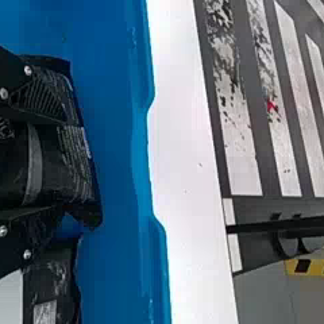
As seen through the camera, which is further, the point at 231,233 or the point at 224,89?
the point at 224,89

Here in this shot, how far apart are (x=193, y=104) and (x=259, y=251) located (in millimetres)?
1787

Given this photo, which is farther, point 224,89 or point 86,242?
point 224,89

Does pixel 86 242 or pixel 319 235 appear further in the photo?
pixel 319 235

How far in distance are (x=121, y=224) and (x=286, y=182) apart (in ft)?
8.286

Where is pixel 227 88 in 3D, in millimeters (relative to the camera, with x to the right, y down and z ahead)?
(470, -530, 2112)

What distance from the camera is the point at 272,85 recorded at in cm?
274.4

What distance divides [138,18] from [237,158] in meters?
1.840

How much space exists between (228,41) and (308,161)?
150.1 cm

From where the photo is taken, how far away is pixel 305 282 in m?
2.022

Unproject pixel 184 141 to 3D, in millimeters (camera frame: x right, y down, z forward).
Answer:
(26, -24, 341)

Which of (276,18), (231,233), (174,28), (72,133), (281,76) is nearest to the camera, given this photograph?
(72,133)

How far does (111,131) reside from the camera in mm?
205

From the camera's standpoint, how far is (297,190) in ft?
8.538

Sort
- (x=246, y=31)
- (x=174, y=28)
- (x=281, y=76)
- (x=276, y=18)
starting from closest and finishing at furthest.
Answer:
(x=174, y=28) < (x=246, y=31) < (x=281, y=76) < (x=276, y=18)

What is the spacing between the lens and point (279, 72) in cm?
299.1

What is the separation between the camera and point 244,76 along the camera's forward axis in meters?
2.372

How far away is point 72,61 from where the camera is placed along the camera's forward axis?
237mm

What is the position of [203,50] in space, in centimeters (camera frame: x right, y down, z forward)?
(27.9, -75.8, 198.7)

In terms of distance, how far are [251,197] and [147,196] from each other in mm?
1924

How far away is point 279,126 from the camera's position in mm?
2661

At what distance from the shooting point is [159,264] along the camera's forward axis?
174 mm

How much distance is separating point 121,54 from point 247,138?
204.9 centimetres
